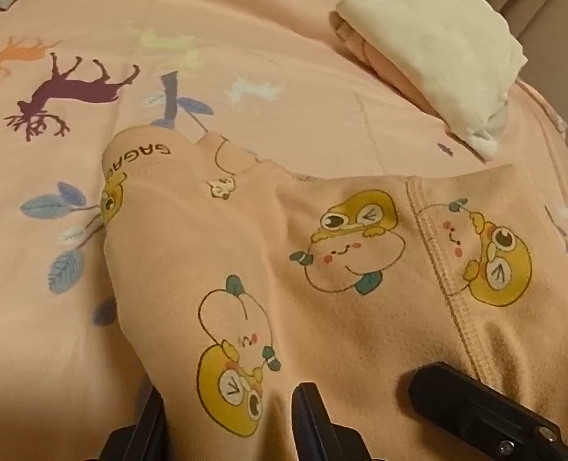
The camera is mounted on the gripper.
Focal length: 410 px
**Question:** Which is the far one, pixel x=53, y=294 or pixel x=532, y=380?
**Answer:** Pixel x=53, y=294

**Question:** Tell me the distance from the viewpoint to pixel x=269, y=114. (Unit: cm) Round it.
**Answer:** Around 35 cm

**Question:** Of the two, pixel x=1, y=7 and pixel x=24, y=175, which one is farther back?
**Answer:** Pixel x=1, y=7

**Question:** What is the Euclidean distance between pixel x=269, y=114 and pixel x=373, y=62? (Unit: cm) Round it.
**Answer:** Around 25 cm

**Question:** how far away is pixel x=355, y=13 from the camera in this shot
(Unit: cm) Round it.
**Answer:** Around 47 cm

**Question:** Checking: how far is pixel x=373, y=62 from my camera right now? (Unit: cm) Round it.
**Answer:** Around 52 cm

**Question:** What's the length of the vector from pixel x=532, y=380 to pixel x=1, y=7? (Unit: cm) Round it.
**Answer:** Around 51 cm

